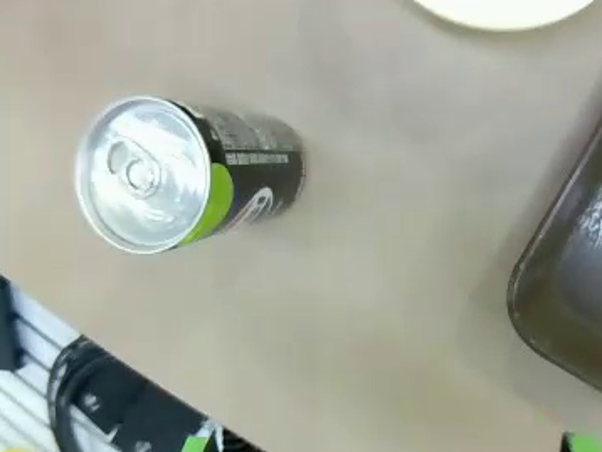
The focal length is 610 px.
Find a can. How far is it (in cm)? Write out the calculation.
Location: (168, 173)
Endpoints: (190, 106), (190, 242)
Size in the image = 242 - 106 = 136 px
True size: about 4.4 cm
Depth = focal length * true size / size in the image = 610 * 4.4 / 136 = 19.7 cm
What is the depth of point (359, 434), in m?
0.317
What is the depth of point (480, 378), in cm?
30.0
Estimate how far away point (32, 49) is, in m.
0.305
